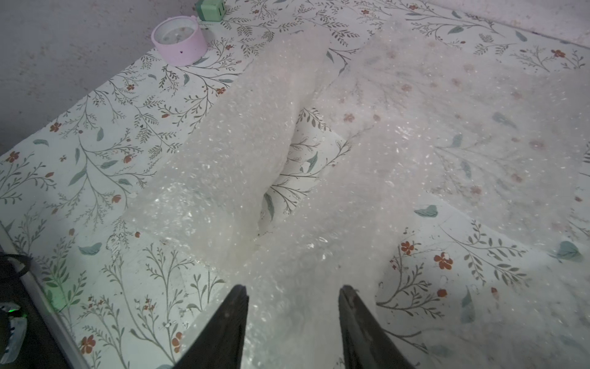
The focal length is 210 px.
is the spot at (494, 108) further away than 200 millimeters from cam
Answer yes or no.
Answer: Yes
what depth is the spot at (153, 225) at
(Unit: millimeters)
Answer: 149 millimeters
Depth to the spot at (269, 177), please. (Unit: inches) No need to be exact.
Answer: 8 inches
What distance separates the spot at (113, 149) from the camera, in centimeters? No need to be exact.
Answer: 30 centimeters
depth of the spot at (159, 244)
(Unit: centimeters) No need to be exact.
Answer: 24 centimeters
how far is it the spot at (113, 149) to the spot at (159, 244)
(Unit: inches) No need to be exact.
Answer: 7 inches
